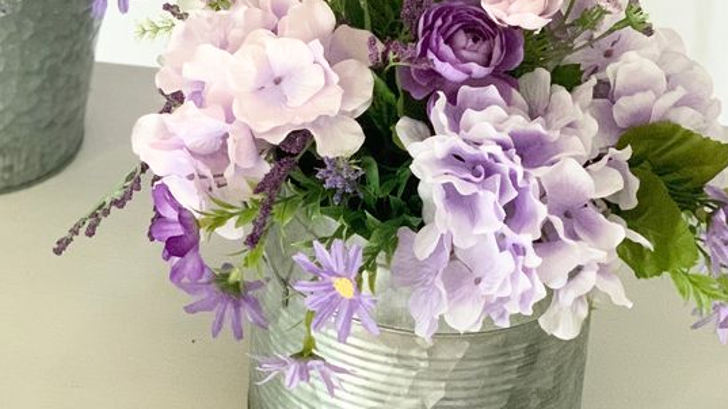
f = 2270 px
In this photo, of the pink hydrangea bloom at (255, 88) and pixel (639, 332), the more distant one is pixel (639, 332).
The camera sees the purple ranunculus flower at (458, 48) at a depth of 97.0 centimetres.
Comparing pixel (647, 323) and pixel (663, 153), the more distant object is pixel (647, 323).
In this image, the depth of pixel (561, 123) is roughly 97.3 centimetres.
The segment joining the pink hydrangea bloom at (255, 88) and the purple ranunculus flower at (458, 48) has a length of 8.9 centimetres.
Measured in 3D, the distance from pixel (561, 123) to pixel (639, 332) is 28.6 centimetres.
